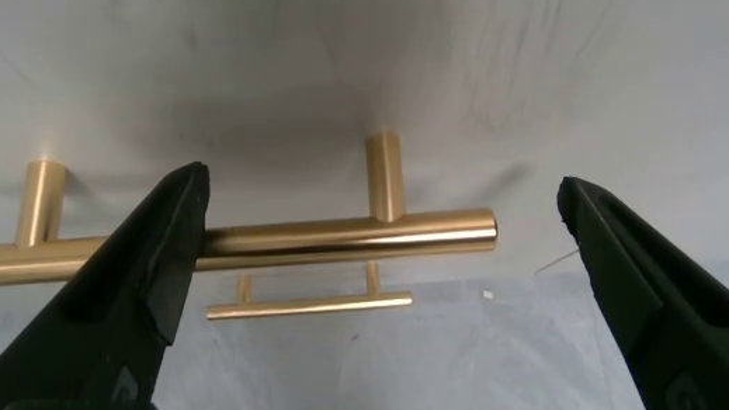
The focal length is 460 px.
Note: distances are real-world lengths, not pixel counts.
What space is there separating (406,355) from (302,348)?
0.112 metres

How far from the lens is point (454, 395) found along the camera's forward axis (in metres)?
0.481

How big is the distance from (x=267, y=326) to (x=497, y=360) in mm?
249

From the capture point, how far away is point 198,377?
492mm

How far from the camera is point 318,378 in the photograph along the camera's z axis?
48.9 centimetres

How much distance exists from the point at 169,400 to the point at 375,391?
22.0 centimetres

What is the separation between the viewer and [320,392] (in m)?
0.485

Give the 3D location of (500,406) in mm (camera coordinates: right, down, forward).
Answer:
(140, 208, 477)

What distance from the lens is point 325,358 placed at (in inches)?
19.44

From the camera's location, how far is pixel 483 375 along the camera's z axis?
0.485 metres

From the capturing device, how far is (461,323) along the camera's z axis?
50.0 centimetres

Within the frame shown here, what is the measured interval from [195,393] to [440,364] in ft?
0.860

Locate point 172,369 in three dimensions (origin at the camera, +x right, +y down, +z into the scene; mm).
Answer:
(-208, 178, 493)

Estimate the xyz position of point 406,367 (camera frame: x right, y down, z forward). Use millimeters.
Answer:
(44, 172, 490)

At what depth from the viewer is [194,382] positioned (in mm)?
490

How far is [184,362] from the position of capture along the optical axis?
1.623 ft
